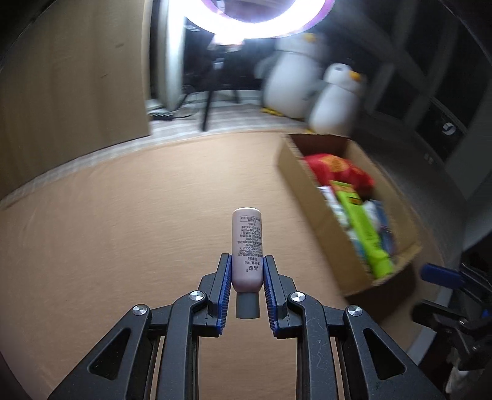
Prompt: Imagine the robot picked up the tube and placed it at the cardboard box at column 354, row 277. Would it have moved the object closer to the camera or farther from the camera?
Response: farther

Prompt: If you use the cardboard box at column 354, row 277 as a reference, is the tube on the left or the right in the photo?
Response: left

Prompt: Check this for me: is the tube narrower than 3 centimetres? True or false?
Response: true

